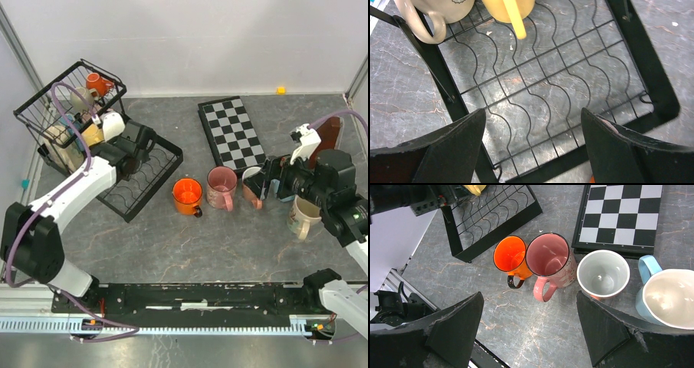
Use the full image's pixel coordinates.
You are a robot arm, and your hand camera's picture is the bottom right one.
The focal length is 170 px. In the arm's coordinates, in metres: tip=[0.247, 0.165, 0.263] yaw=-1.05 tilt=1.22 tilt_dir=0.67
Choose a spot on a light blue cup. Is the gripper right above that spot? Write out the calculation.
Light blue cup: at (672, 295)
Spot straight below the gripper: (573, 315)
Gap right in the picture ≈ 0.183 m
Gap up in the picture ≈ 0.028 m
Picture right, in the arm's axes = (cos(yaw), sin(yaw)) = (cos(-1.05), sin(-1.05)) = (0.498, -0.867)
Picture up, in the arm's axes = (-sin(yaw), cos(yaw)) = (0.867, 0.498)
Move = gap right × picture right + gap up × picture up = 0.183 × (0.498, -0.867) + 0.028 × (0.867, 0.498) = (0.115, -0.145) m
Goal = tip + move = (0.247, 0.165) + (0.115, -0.145) = (0.362, 0.020) m
Distance to move = √(0.115² + (-0.145)²) = 0.185 m
Lined up (within 0.02 m)? 0.185 ≥ 0.02, so no
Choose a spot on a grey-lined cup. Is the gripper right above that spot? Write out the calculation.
Grey-lined cup: at (603, 272)
Spot straight below the gripper: (573, 315)
Gap right in the picture ≈ 0.073 m
Gap up in the picture ≈ 0.089 m
Picture right, in the arm's axes = (cos(yaw), sin(yaw)) = (cos(-1.05), sin(-1.05)) = (0.498, -0.867)
Picture up, in the arm's axes = (-sin(yaw), cos(yaw)) = (0.867, 0.498)
Move = gap right × picture right + gap up × picture up = 0.073 × (0.498, -0.867) + 0.089 × (0.867, 0.498) = (0.114, -0.019) m
Goal = tip + move = (0.247, 0.165) + (0.114, -0.019) = (0.361, 0.146) m
Distance to move = √(0.114² + (-0.019)²) = 0.116 m
Lined up (within 0.02 m)? 0.116 ≥ 0.02, so no
